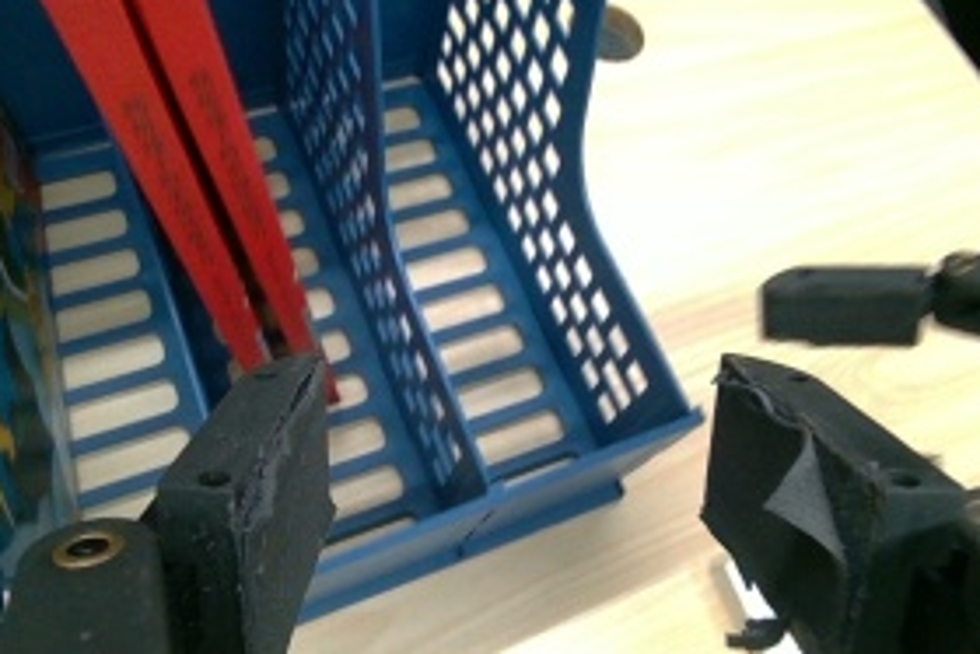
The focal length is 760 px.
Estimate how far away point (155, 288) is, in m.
0.360
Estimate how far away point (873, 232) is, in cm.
44.7
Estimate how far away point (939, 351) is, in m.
0.422
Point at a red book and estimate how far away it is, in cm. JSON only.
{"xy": [99, 12], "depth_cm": 12.3}
